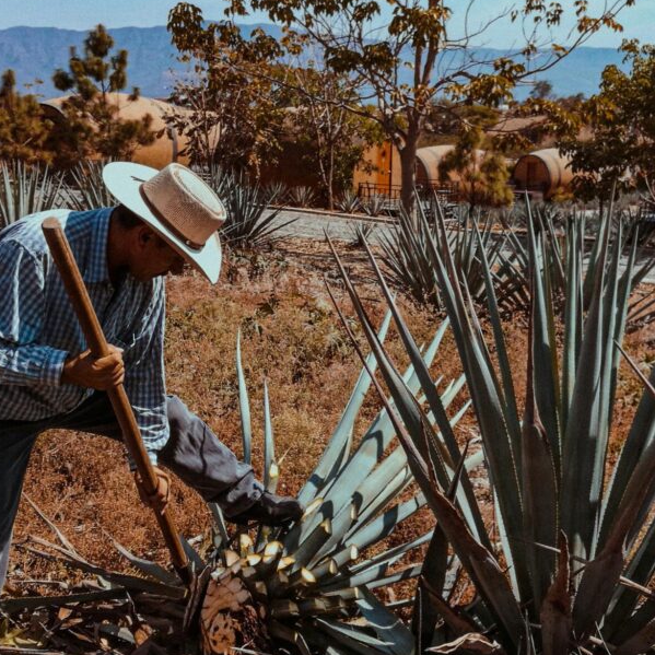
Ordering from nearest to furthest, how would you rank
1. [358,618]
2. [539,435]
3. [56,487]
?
1. [539,435]
2. [358,618]
3. [56,487]

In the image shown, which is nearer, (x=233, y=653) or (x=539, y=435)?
(x=539, y=435)

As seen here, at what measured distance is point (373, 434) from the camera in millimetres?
2785

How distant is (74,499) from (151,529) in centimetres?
49

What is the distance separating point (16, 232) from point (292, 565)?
45.5 inches

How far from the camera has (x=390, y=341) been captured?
6.38m

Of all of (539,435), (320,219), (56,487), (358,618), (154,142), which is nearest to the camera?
(539,435)

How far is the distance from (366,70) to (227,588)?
10.8m

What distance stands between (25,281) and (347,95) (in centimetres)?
1485

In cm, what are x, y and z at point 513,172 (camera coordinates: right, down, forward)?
(640, -535, 2862)

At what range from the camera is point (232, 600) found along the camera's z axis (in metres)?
2.17

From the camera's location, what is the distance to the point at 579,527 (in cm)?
186

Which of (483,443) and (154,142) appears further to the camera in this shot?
(154,142)

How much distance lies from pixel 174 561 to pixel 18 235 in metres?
0.97

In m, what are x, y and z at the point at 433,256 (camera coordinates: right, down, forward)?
(0.26, -0.18, 2.07)

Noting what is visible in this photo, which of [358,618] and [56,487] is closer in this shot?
[358,618]

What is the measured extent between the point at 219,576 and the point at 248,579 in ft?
0.36

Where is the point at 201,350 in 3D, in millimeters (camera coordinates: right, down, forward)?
(-852, 155, 5691)

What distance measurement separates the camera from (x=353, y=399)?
2.95 metres

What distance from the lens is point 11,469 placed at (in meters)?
2.20

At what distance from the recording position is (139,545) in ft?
10.7

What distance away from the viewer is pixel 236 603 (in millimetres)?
2169

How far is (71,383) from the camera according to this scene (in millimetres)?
1974
